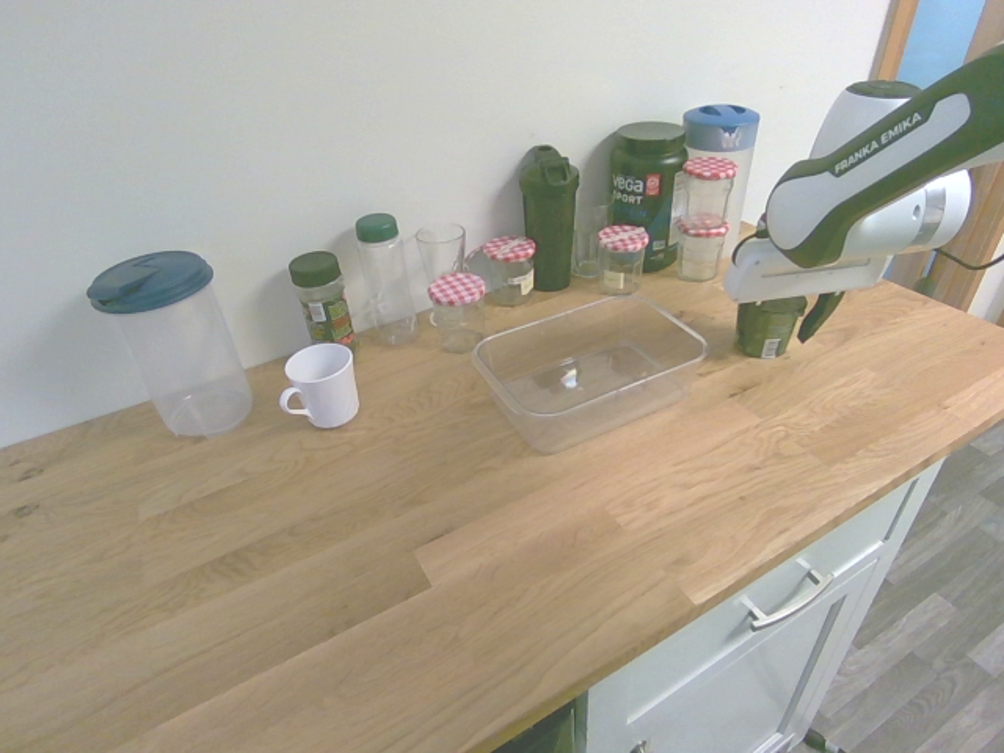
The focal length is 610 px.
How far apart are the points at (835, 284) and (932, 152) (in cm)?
34.5
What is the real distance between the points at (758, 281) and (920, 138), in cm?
30.0
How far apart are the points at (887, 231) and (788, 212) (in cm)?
8.6
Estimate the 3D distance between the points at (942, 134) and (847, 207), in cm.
9.0
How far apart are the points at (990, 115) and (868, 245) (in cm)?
17.1
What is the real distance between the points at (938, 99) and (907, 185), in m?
0.061
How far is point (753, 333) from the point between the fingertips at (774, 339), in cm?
5.4
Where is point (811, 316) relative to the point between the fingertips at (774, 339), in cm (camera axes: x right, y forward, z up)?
4.0, -2.5, 3.0
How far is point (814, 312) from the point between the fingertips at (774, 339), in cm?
6.1
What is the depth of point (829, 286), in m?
0.758
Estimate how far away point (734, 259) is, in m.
0.724
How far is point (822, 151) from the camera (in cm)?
63.1
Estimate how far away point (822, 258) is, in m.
0.561
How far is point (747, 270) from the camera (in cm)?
71.9
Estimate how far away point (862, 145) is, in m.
0.487
